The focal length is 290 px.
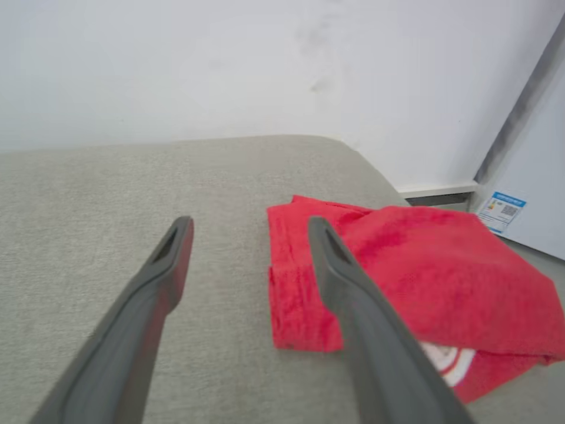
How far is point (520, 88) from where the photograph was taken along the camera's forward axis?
28.98 inches

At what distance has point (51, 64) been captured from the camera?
0.438 metres

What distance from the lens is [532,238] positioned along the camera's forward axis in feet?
2.663

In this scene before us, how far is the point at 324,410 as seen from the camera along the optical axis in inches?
6.73

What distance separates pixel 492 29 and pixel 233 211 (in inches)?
27.50

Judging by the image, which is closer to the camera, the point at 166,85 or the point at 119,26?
the point at 119,26

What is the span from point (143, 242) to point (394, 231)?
0.215m

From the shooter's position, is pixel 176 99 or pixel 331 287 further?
pixel 176 99

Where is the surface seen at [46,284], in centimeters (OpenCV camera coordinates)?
(-17.9, 5.5, 19.4)

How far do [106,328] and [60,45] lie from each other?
584 mm

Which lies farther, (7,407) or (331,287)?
(7,407)

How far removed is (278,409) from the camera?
6.58 inches

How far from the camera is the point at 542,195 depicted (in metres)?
0.746

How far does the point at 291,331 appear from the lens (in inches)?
6.63

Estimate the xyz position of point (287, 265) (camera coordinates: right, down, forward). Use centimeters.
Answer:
(0.3, 3.7, 20.6)

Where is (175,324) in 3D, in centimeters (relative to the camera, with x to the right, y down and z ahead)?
(-7.4, 7.8, 19.1)

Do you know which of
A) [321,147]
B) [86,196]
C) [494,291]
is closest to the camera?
[494,291]

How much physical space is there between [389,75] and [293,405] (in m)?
0.645

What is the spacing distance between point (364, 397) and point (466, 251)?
0.217 meters

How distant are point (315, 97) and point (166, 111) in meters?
0.308

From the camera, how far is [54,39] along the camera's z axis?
1.374 feet

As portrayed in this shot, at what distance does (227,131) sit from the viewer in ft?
1.986

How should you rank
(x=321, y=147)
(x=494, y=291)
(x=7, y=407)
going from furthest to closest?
(x=321, y=147) → (x=494, y=291) → (x=7, y=407)
